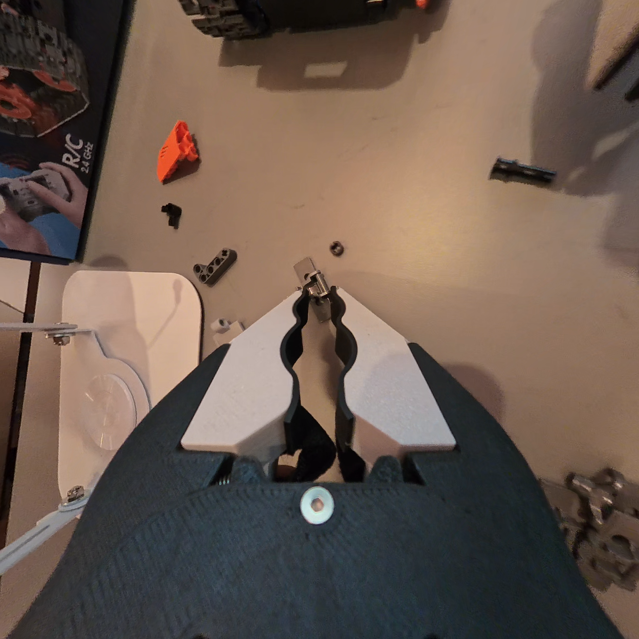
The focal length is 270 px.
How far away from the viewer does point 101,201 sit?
232 millimetres

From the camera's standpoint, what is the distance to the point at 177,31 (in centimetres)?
19.5

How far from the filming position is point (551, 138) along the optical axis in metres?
0.116

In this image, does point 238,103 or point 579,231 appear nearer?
point 579,231

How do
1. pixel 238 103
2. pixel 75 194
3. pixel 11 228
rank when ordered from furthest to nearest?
pixel 75 194
pixel 11 228
pixel 238 103

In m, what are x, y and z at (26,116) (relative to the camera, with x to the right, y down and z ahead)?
(-0.203, -0.141, 0.186)

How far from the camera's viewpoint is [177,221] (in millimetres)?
199

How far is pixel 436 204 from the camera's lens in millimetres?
133

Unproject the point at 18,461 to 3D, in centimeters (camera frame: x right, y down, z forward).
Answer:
(-32.8, 15.5, 29.2)

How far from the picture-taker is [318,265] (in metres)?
0.158

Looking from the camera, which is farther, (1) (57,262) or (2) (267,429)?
(1) (57,262)

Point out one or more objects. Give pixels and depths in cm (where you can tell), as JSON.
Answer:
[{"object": "table", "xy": [415, 207], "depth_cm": 13.7}, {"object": "grey track link", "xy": [311, 283]}]

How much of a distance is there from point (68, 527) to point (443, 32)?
0.475 meters

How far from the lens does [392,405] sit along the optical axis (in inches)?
2.85

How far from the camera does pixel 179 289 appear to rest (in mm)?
195

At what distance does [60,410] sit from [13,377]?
3.98 inches

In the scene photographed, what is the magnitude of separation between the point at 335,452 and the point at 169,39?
0.312 m

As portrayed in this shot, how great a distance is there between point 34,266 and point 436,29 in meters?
0.387
